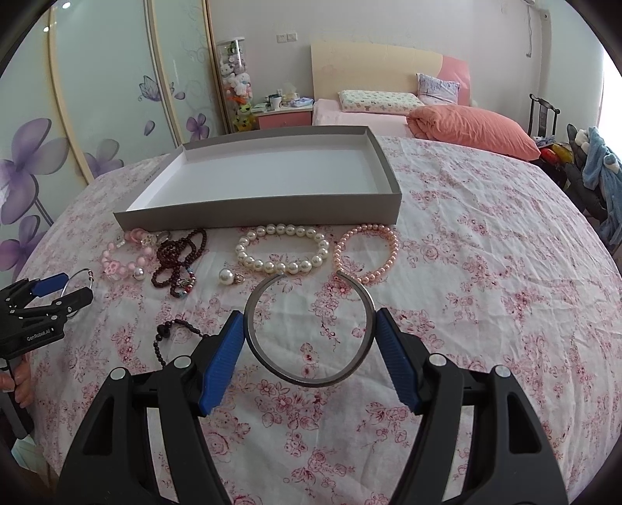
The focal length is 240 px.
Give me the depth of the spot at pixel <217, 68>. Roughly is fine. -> Estimated at 159 cm.
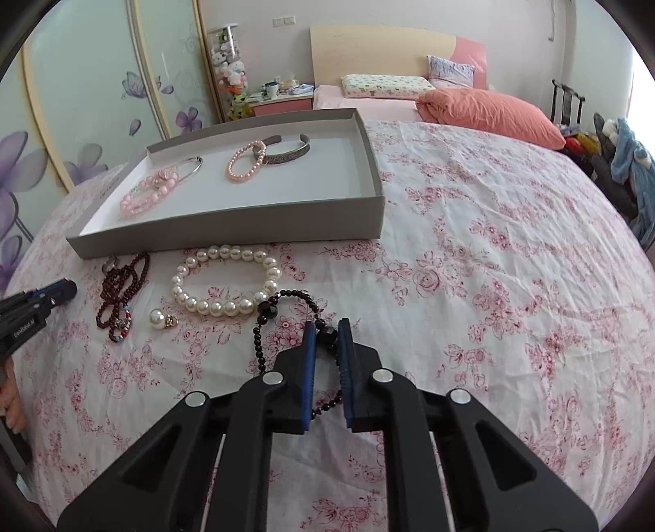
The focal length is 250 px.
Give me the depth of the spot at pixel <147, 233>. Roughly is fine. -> Estimated at 16 cm.
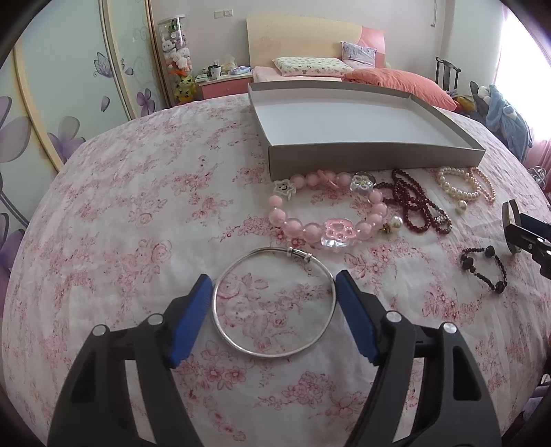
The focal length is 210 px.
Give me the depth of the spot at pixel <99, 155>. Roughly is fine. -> Estimated at 24 cm.
